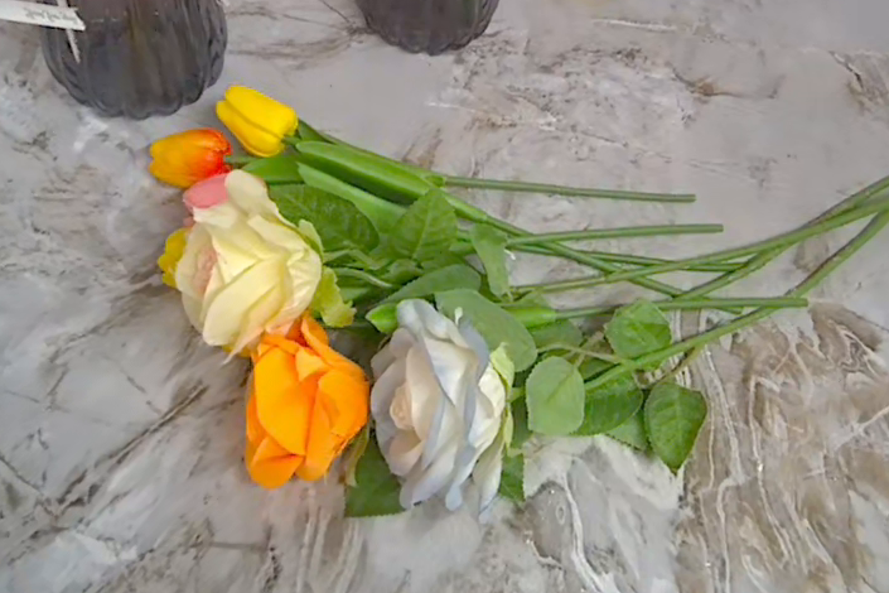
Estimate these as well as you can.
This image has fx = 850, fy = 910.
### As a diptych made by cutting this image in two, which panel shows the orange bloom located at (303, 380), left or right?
Left

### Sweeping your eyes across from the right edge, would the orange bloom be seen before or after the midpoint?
After

